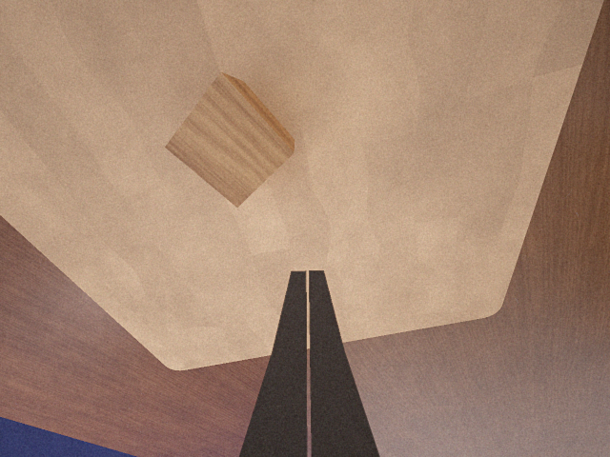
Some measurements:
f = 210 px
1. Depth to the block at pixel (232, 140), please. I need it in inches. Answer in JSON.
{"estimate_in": 3.2}
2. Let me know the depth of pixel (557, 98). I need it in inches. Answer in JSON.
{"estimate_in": 4.3}
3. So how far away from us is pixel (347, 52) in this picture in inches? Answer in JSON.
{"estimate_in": 3.8}
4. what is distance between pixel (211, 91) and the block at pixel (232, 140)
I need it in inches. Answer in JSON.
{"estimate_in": 0.6}
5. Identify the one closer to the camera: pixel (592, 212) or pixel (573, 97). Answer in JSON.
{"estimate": "pixel (573, 97)"}
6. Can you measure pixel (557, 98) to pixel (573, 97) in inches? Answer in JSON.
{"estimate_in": 0.4}
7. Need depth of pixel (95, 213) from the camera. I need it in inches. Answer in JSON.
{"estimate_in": 5.2}
